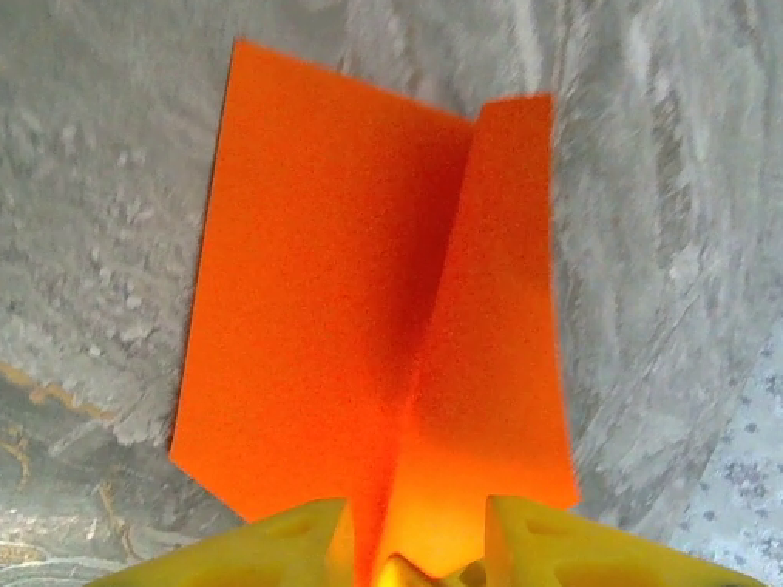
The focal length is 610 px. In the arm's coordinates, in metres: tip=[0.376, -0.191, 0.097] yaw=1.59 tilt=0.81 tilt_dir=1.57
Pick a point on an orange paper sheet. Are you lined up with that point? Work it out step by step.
Orange paper sheet: pixel (371, 363)
Spot straight below the gripper: (166, 345)
Offset right in the image ≈ 0.059 m
Offset up in the image ≈ -0.030 m
Image right, in the arm's axes = (cos(yaw), sin(yaw)) = (cos(1.59), sin(1.59)) = (-0.019, 1.000)
Image up, in the arm's axes = (-sin(yaw), cos(yaw)) = (-1.000, -0.019)
Move = offset right × image right + offset up × image up = 0.059 × (-0.019, 1.000) + (-0.030) × (-1.000, -0.019) = (0.029, 0.060) m
Goal = tip + move = (0.376, -0.191) + (0.029, 0.060) = (0.405, -0.131) m
Length of the move = √(0.029² + 0.060²) = 0.067 m
Lined up (within 0.02 m)? 0.067 ≥ 0.02, so no
